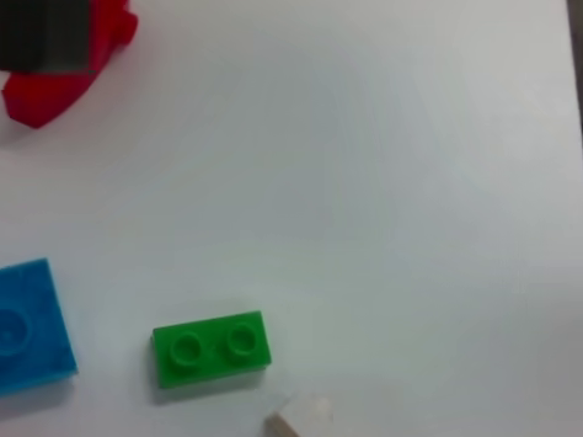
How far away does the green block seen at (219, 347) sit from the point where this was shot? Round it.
The camera is 21 cm from the green block seen at (219, 347).
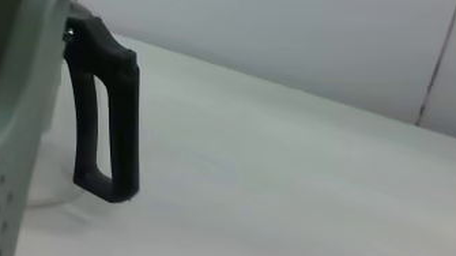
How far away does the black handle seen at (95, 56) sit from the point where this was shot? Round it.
The camera is 47 cm from the black handle seen at (95, 56).
